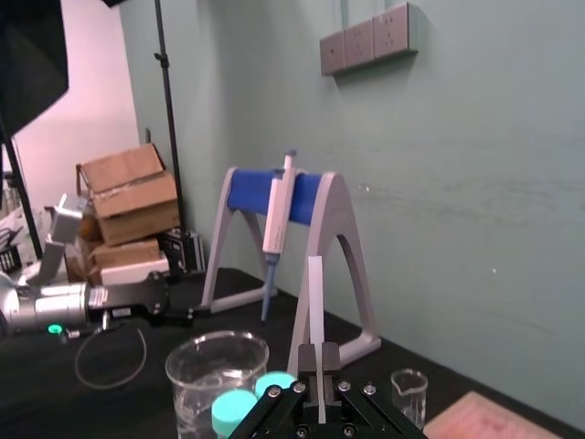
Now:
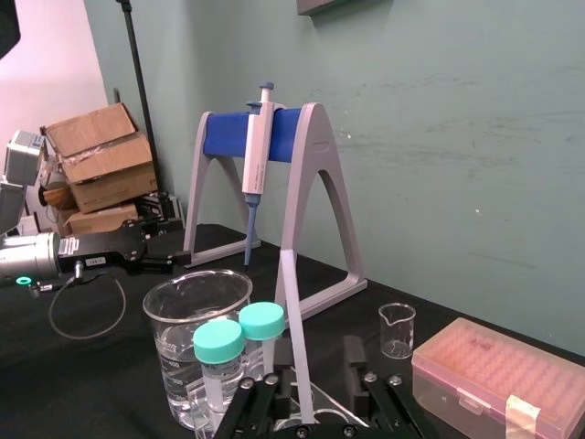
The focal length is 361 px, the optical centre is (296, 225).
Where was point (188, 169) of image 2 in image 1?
[211, 208]
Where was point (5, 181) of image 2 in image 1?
[49, 240]
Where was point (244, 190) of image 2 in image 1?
[264, 249]
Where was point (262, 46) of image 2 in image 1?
[287, 100]
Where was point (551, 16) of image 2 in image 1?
[562, 92]
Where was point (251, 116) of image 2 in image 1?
[274, 180]
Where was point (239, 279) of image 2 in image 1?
[257, 344]
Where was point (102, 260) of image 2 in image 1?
[128, 311]
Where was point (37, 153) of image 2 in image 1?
[81, 217]
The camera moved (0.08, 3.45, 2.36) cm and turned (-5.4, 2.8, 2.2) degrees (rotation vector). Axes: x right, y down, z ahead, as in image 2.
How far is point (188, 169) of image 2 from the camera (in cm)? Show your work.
Same point in image 1: (211, 208)
Lens distortion: small
Corrected for the turn = (211, 208) rotated by (5.4, -2.8, -2.2) degrees = (190, 177)
Parallax in y = 177 - 169 = 8 px, too small to triangulate
Depth by eye: about 158.6 cm
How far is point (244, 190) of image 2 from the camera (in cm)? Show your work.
Same point in image 1: (264, 249)
Lens distortion: small
Corrected for the turn = (264, 249) rotated by (5.4, -2.8, -2.2) degrees = (246, 217)
Parallax in y = 217 - 190 = 27 px
Pixels from centre = 217 - 225 = -8 px
Depth = (focal length * move down - pixels from centre * move ahead) / parallax = (361 * 3.45 - (-8) * 2.36) / 27 = (1245.45 - (-18.88)) / 27 = 1264.33 / 27 = 46.8 cm
